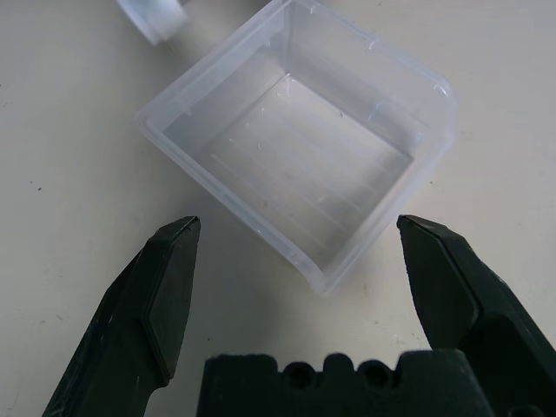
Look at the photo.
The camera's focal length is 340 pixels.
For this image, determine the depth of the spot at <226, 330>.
Approximately 15.5 cm
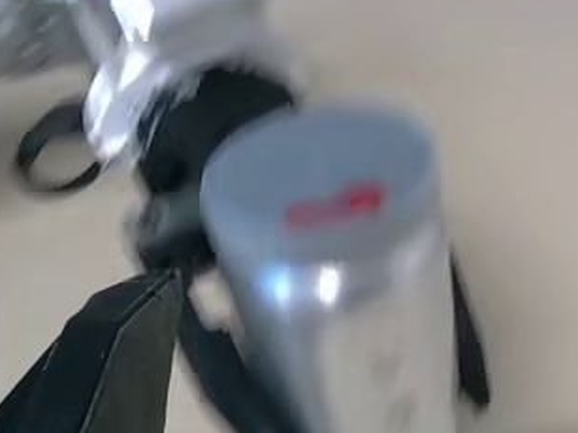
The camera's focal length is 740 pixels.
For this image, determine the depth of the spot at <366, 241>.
Approximately 15.0 cm
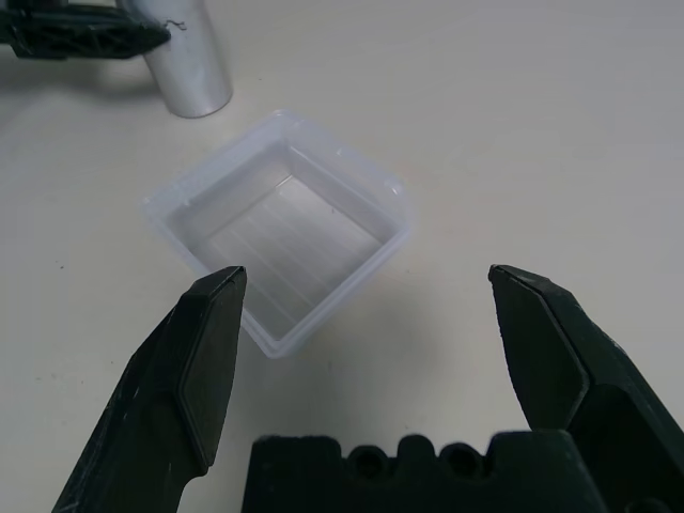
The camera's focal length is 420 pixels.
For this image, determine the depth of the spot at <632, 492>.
Approximately 7.1 cm
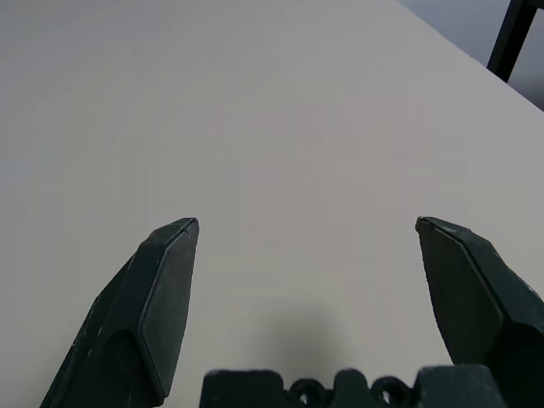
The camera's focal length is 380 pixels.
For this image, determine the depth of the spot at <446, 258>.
Approximately 10.3 cm
